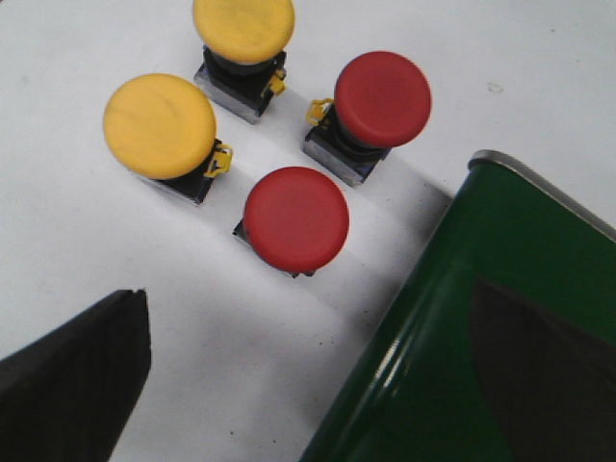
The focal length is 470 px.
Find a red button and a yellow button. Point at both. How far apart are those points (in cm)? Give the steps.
Red button: at (295, 212), depth: about 16.6 cm
Yellow button: at (159, 122), depth: about 16.5 cm
Difference across the image: about 5.7 cm
Depth difference = 16.6 - 16.5 = 0.1 cm
Distance = sqrt(difference across the image^2 + depth difference^2) = sqrt(5.7^2 + 0.1^2) = 5.7 cm
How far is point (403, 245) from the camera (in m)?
0.249
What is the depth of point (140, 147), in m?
0.162
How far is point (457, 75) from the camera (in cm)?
26.9
